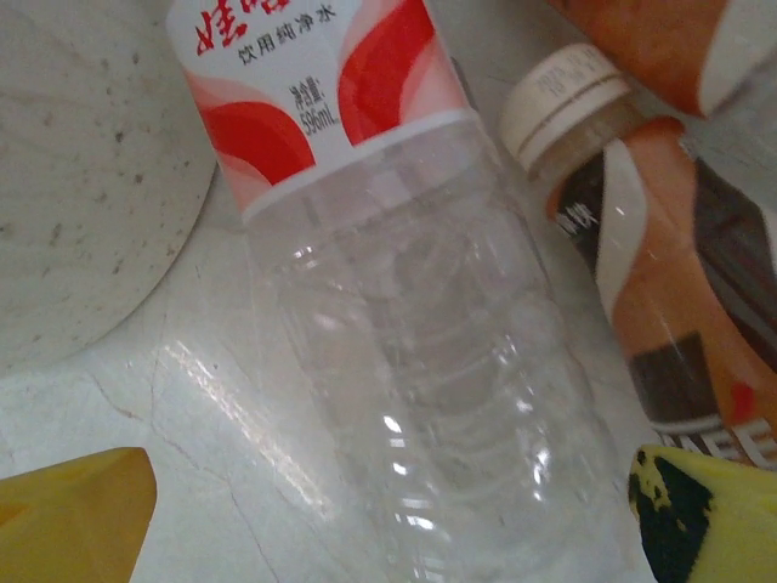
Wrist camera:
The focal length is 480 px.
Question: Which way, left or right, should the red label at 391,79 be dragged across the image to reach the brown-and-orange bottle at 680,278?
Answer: right

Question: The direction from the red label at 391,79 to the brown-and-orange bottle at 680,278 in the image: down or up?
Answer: down

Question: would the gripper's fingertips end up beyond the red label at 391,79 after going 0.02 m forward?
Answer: no

